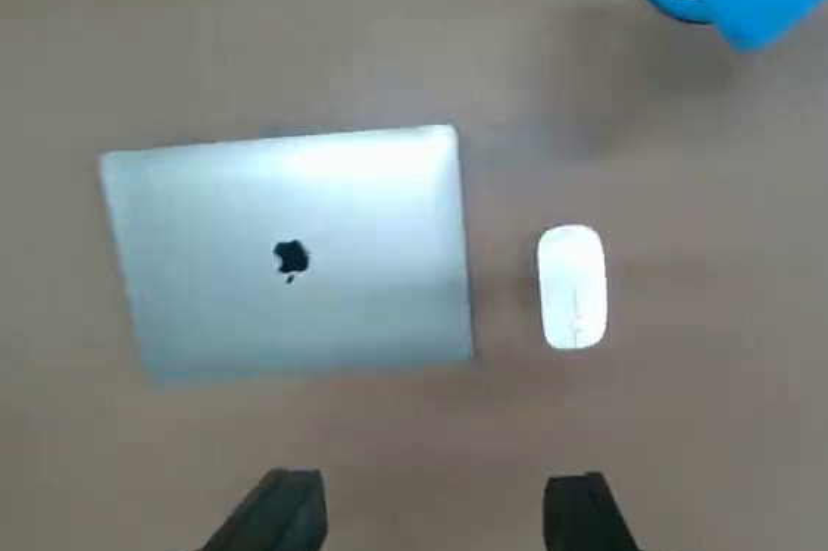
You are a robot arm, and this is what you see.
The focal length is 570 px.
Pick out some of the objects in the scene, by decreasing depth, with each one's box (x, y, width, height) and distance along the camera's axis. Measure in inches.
- white computer mouse: [537, 225, 70, 125]; 19.8 in
- silver laptop: [100, 126, 372, 255]; 19.7 in

